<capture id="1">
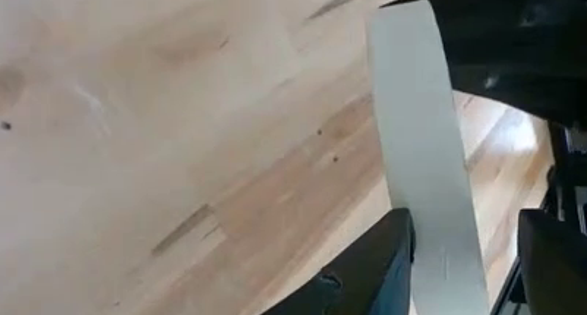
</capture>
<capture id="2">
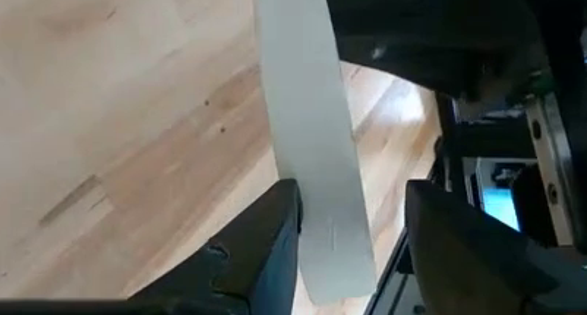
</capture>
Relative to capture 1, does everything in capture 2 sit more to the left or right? left
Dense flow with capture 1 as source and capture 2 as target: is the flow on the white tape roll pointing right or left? left
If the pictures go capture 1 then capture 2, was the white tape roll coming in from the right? yes
